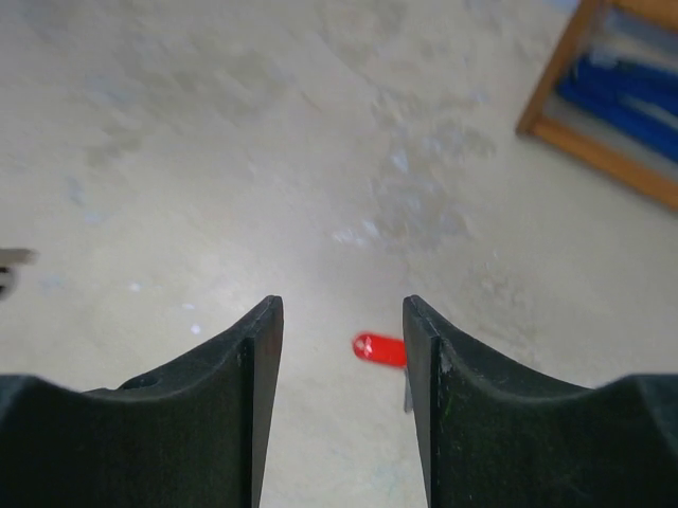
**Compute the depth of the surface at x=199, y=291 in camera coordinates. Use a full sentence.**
The estimated depth of the surface at x=199, y=291 from the camera is 14.3 inches.

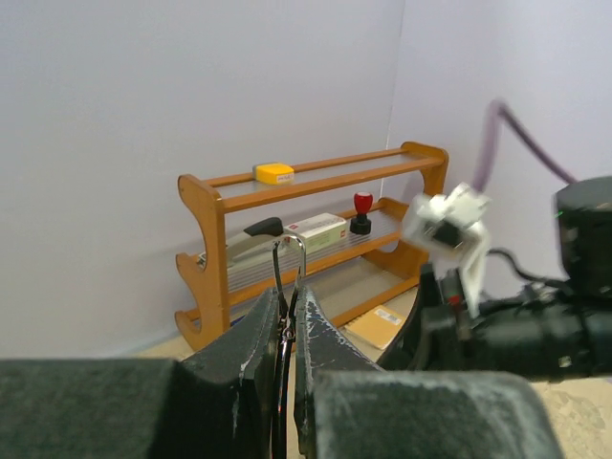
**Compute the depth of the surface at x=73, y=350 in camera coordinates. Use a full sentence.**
The estimated depth of the surface at x=73, y=350 from the camera is 22.6 inches.

